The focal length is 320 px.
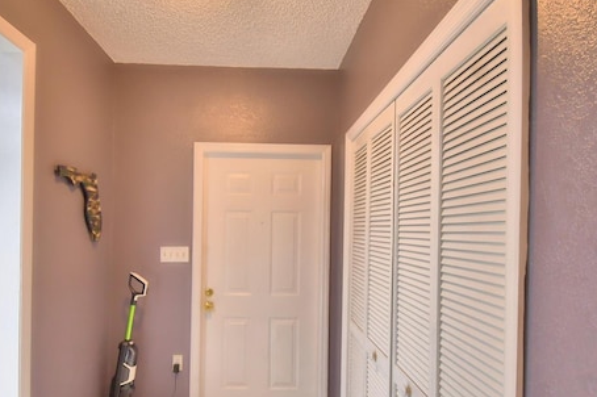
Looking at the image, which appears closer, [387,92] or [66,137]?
[387,92]

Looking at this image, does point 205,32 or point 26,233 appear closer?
point 26,233

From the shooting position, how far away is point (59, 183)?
1.69 meters

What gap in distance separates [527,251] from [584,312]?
0.14 metres

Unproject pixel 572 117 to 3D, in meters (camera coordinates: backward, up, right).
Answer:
(-0.60, 0.13, 0.46)

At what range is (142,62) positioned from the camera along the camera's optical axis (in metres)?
2.41

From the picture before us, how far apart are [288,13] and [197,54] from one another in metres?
0.76

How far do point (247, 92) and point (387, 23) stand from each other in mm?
1226

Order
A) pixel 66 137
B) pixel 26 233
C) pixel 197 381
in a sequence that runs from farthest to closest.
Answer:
pixel 197 381 > pixel 66 137 > pixel 26 233

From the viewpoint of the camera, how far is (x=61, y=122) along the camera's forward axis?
5.68 feet

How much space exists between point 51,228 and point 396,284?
175 cm

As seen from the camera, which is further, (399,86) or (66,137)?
(66,137)

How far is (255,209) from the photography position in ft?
8.12

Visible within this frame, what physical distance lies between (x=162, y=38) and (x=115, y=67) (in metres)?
0.58

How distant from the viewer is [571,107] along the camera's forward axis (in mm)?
605

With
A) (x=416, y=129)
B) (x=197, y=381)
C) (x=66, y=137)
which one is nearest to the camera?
(x=416, y=129)

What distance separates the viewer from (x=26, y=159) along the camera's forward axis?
143 centimetres

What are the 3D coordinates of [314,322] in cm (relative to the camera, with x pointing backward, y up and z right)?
(-244, -98, 12)

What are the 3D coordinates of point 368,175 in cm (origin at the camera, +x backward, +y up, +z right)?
(-169, 11, 35)

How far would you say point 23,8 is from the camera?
150cm

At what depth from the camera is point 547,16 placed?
2.21 feet

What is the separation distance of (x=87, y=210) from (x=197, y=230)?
28.9 inches

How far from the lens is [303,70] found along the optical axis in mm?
2561
